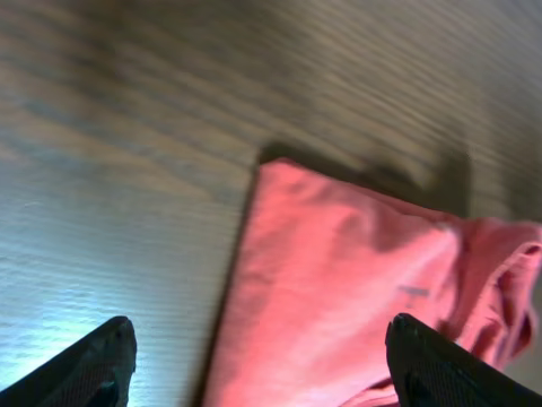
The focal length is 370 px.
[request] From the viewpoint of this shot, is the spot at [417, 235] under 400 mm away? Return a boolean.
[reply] true
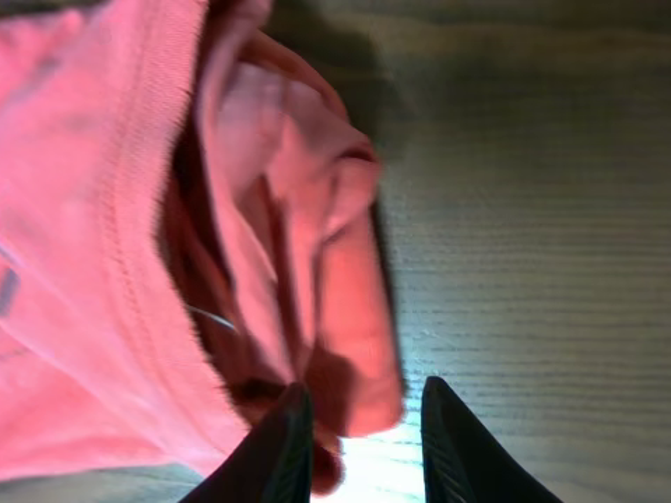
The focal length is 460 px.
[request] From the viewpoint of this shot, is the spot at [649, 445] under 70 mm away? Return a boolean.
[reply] false
